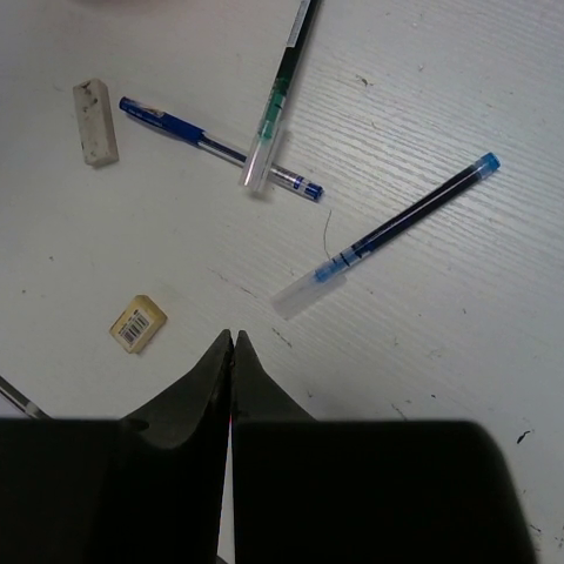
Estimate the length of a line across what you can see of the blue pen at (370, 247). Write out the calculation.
Actual size ≈ 14.2 cm
Edge pixels: (276, 311), (499, 162)
Apparent size = sqrt((499 - 276)^2 + (311 - 162)^2) = 268 px
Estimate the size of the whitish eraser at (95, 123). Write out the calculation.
Actual size ≈ 5.8 cm
Edge pixels: (88, 79), (102, 164)
Apparent size = sqrt((102 - 88)^2 + (164 - 79)^2) = 86 px
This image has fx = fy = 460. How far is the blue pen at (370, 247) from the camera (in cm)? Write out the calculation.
Distance from the camera = focal length * actual size / apparent size = 460 * 14.2 / 268 = 24.4 cm
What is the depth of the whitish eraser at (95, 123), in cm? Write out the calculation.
Distance from the camera = focal length * actual size / apparent size = 460 * 5.8 / 86 = 31.0 cm
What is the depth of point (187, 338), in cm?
29.5
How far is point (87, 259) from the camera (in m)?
0.319
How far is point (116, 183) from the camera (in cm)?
31.0
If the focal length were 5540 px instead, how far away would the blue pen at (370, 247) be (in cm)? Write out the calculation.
Distance from the camera = focal length * actual size / apparent size = 5540 * 14.2 / 268 = 293.5 cm
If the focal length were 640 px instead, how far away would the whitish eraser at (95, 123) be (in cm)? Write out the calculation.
Distance from the camera = focal length * actual size / apparent size = 640 * 5.8 / 86 = 43.2 cm
